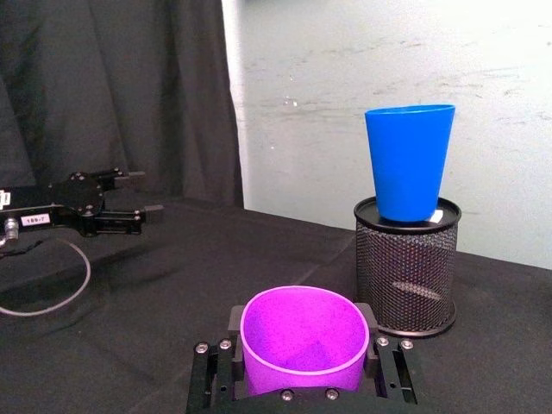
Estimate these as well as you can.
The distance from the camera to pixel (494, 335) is 27.0 cm.
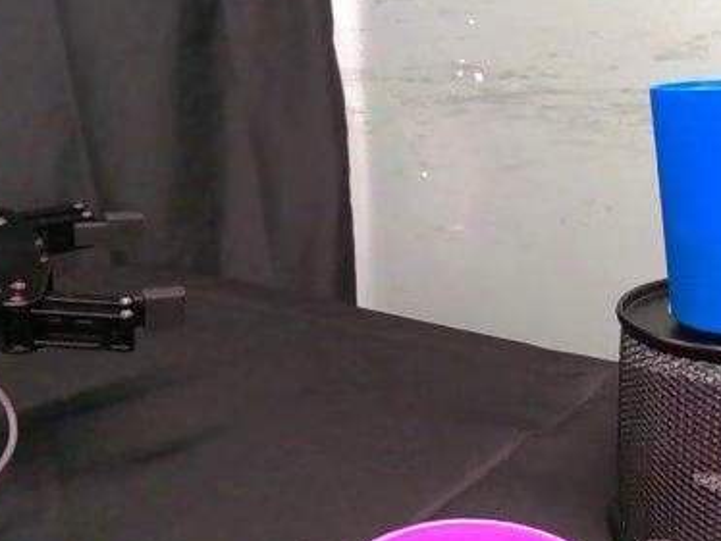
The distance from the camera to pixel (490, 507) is 33.1 cm.
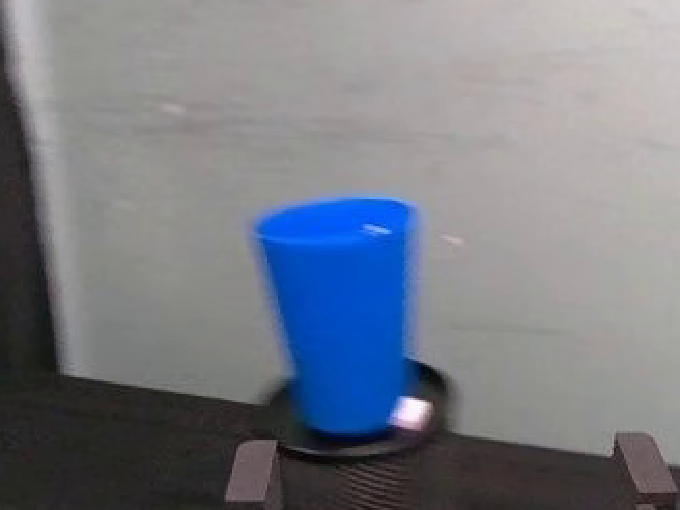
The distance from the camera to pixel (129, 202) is 97.3 cm.
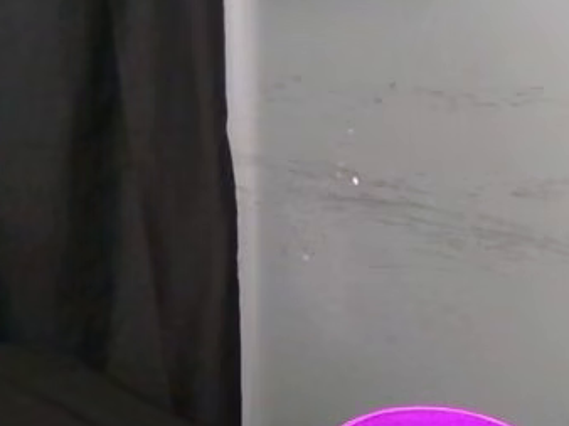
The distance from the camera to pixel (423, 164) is 72.9 cm.
